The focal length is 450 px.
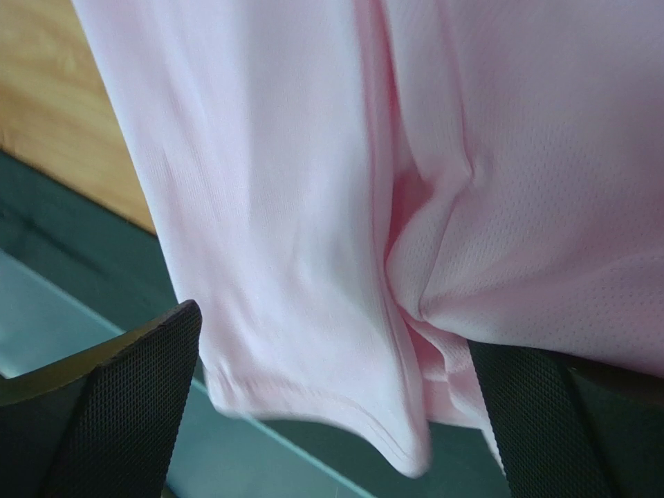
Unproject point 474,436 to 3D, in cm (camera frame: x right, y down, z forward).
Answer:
(6.0, 7.9, 18.5)

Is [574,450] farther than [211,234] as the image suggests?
No

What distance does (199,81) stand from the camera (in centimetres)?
15.1

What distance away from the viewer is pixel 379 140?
119 millimetres

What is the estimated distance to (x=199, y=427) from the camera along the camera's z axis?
1.180 feet

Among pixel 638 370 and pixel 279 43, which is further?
pixel 279 43

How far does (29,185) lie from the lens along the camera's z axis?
0.28 m

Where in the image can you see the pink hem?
(308, 398)

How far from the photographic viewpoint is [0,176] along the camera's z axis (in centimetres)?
29.2

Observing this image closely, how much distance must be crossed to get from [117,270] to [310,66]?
207 millimetres

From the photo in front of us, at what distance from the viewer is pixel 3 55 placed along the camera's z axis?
0.699ft

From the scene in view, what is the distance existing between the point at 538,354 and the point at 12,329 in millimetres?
598

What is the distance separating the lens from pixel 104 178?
22.8cm

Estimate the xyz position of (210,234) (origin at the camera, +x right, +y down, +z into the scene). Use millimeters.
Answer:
(-50, -6, 185)

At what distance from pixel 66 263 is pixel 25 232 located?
39mm

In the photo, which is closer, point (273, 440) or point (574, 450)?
point (574, 450)

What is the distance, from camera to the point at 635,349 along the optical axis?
83 mm

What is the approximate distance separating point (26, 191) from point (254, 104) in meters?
0.23
